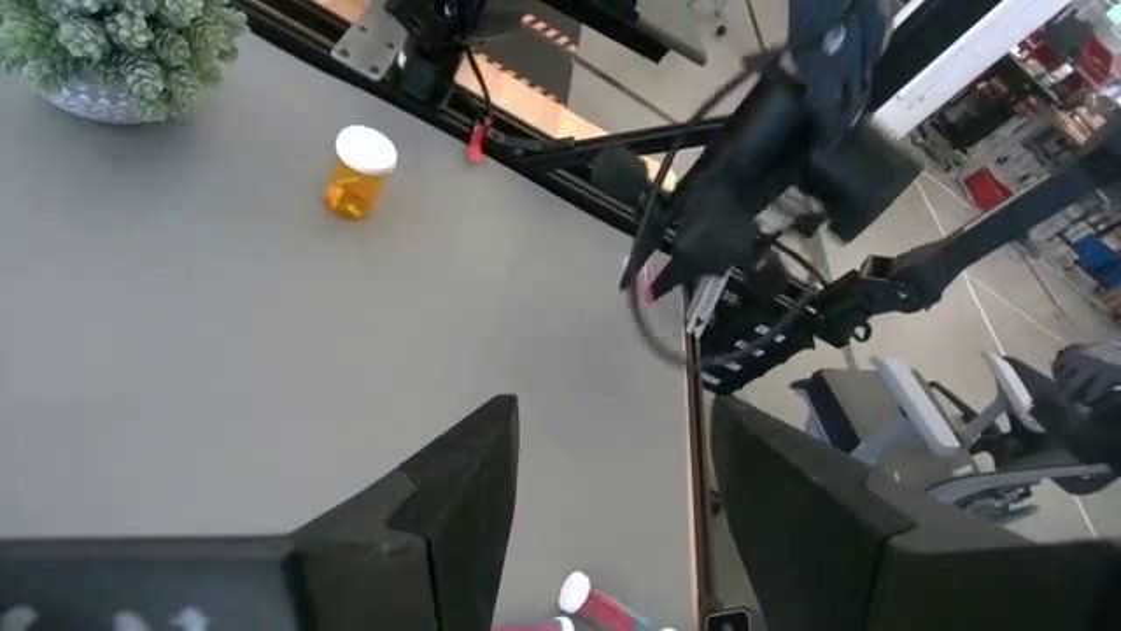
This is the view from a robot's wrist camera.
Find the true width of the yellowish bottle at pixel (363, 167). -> 0.039 metres.
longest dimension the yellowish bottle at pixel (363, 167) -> 0.075 metres.
